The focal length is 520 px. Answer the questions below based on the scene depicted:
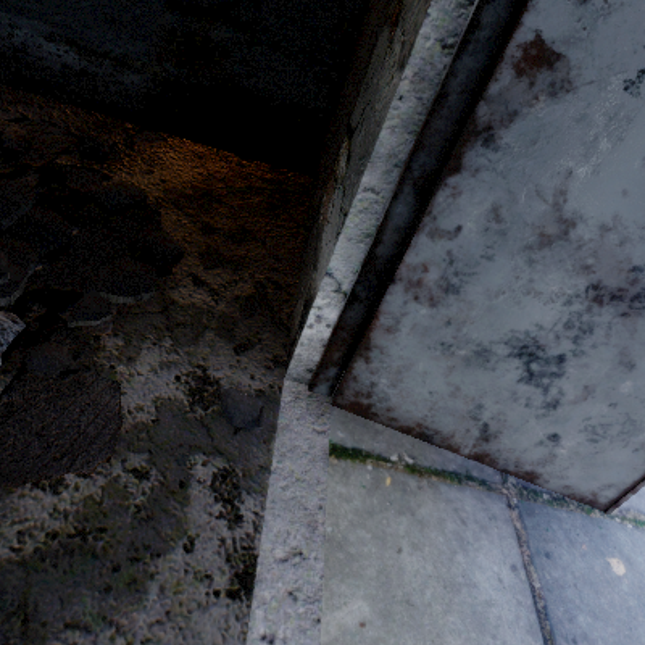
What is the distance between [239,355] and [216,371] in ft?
0.42

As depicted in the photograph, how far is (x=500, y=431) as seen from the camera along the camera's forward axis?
198 cm

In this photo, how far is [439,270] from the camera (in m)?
1.60

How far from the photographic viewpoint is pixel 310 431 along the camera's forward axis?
1976 mm

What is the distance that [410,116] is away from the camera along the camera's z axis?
1.36m

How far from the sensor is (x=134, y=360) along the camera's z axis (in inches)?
77.2

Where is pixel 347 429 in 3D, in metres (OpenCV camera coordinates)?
(0.10, 0.42, 2.16)

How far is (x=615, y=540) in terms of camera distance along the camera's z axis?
2175 mm

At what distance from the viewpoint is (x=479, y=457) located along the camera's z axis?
2.09 metres

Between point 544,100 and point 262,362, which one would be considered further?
point 262,362

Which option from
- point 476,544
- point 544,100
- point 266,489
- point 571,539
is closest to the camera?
point 544,100

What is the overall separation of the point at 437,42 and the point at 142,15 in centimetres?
231

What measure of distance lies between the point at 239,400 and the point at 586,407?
1.22m

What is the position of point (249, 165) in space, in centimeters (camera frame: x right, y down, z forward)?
(-48, -105, 330)

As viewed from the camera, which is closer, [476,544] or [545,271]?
[545,271]

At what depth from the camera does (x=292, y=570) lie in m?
1.62

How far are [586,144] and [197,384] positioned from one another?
1.50 meters

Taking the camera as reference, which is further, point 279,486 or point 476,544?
point 476,544

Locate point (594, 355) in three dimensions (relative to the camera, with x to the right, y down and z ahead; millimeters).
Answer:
(872, 97, 1676)

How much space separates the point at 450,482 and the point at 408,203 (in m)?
1.19

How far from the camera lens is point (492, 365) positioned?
1.79 meters

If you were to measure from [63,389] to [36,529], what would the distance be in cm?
46

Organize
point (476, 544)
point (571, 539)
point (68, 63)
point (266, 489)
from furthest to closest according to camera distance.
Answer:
1. point (68, 63)
2. point (571, 539)
3. point (476, 544)
4. point (266, 489)
